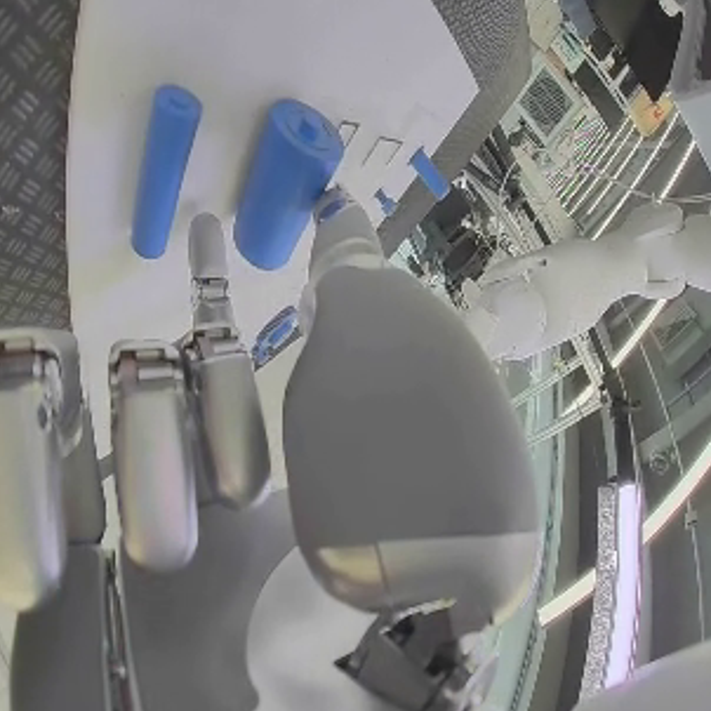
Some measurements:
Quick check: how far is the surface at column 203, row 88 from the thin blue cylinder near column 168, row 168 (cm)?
Approximately 2.6 cm
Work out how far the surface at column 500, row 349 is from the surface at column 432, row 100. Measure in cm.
Approximately 28.4 cm
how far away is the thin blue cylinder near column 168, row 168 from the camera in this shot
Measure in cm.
Approximately 7.4 cm
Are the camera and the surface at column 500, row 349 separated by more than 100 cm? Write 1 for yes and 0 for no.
0
